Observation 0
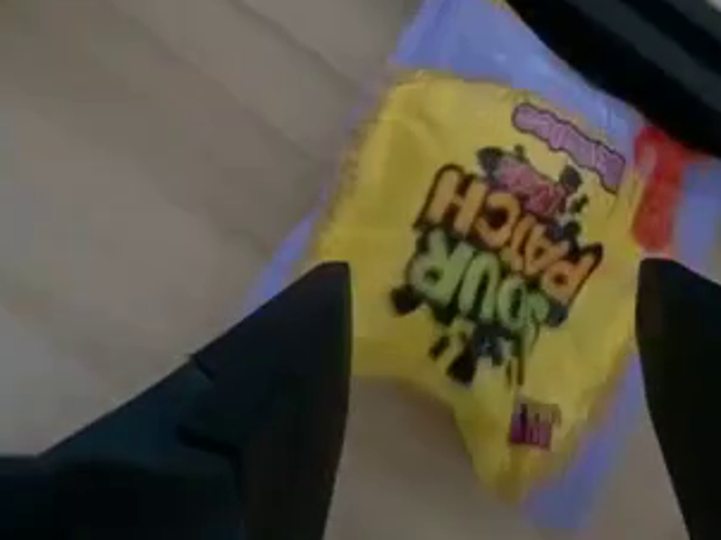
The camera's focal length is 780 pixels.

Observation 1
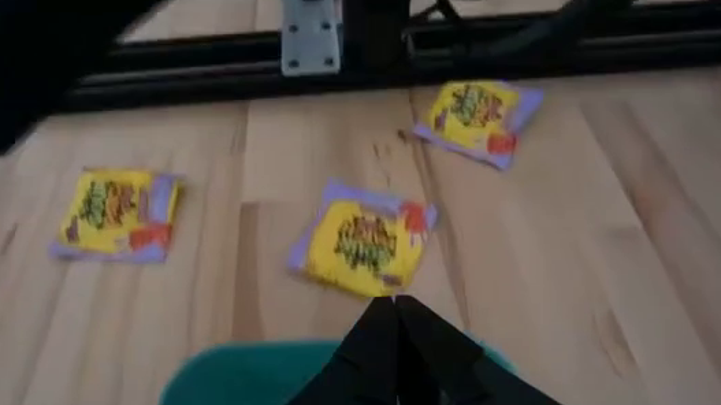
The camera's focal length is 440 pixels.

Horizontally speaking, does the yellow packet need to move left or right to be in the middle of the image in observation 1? Right.
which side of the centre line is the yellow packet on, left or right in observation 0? Right.
